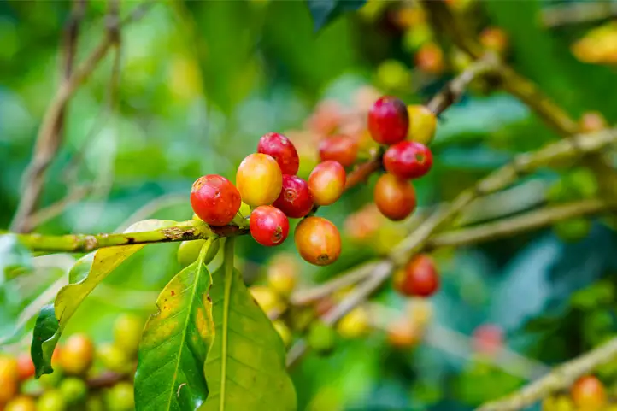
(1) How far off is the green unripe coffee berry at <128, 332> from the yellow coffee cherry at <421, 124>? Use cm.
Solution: 13.0 centimetres
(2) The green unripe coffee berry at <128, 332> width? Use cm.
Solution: 1.0 centimetres
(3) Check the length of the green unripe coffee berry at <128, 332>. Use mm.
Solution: 15 millimetres
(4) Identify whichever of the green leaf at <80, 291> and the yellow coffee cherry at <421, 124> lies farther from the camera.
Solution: the yellow coffee cherry
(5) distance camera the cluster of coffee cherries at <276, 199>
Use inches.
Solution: 9.3 inches
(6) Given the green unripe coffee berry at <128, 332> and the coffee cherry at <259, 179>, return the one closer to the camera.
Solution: the coffee cherry
